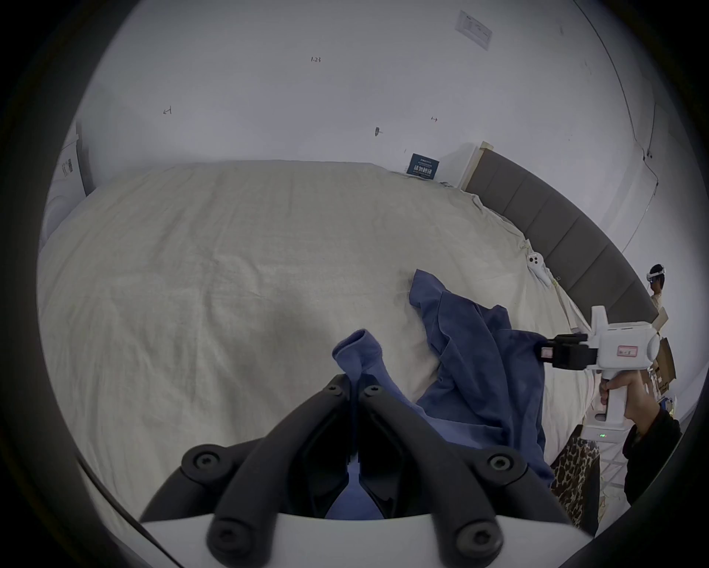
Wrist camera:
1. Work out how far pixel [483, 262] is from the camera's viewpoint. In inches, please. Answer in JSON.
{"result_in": 19.9}
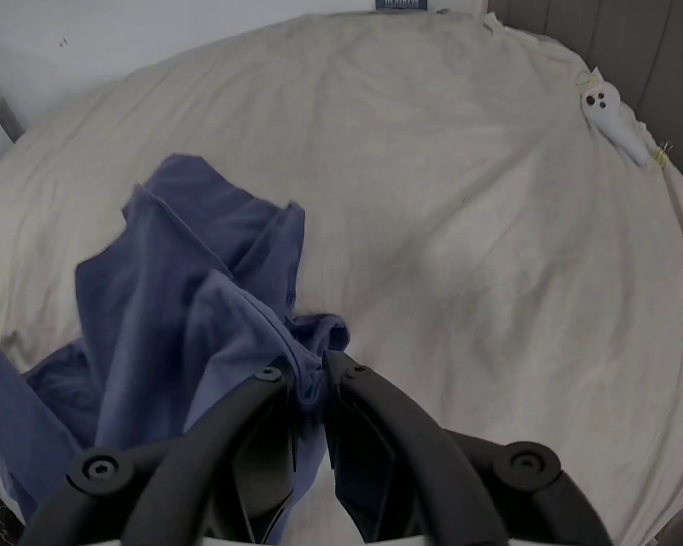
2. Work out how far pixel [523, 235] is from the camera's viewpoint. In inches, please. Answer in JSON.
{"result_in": 7.6}
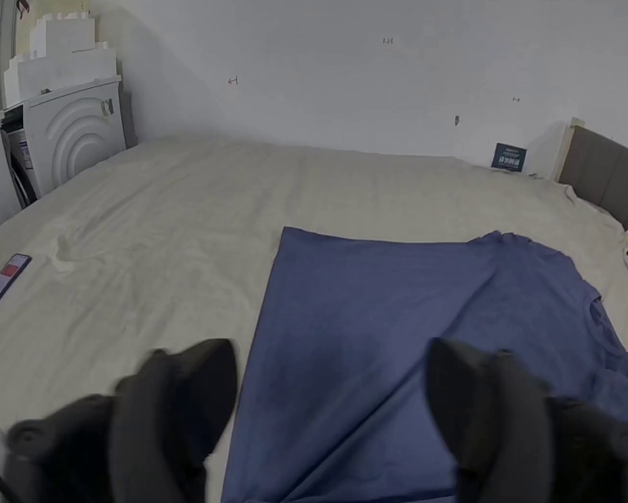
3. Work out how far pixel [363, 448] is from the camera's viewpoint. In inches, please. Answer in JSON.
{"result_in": 9.4}
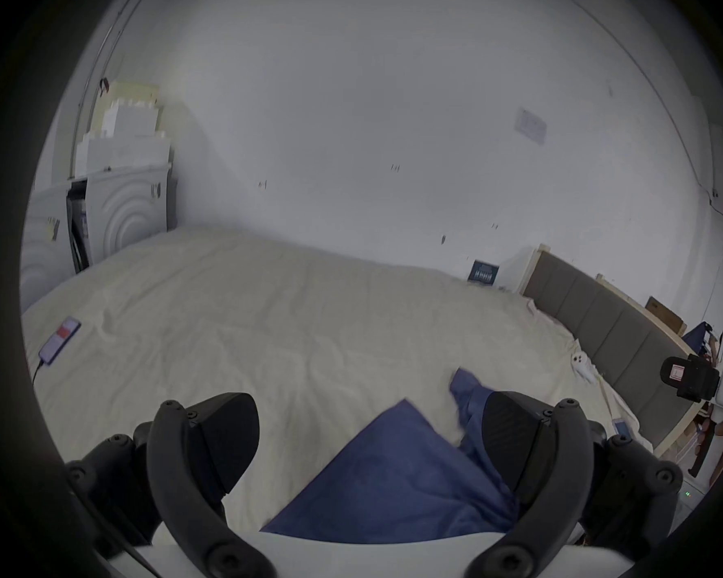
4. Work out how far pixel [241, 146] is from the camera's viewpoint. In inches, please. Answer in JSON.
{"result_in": 37.5}
